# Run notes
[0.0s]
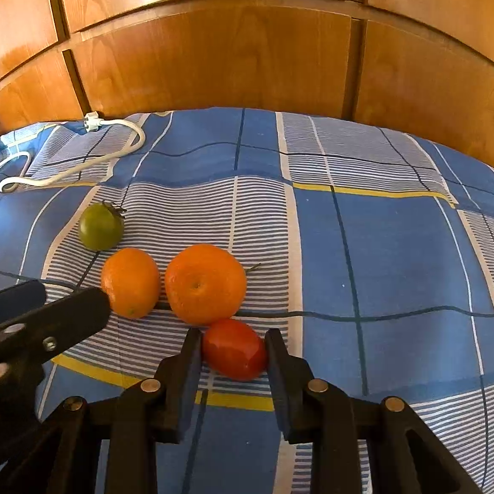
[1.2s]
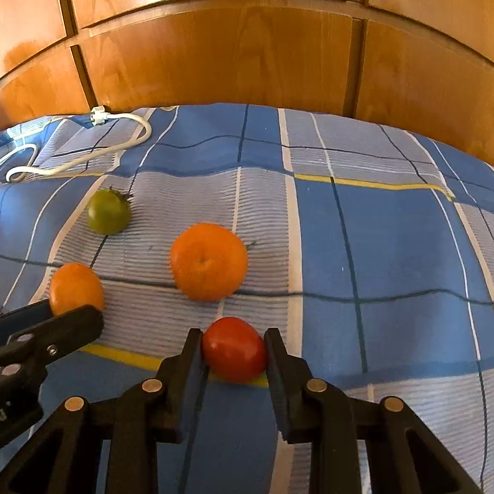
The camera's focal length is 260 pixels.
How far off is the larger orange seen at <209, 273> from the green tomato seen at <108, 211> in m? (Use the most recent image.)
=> The actual distance between the green tomato seen at <108, 211> and the larger orange seen at <209, 273> is close to 0.092 m.
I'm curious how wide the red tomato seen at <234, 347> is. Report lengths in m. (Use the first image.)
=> The estimated width of the red tomato seen at <234, 347> is 0.030 m.
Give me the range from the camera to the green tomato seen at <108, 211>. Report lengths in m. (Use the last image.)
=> The estimated depth of the green tomato seen at <108, 211> from the camera is 0.160 m.
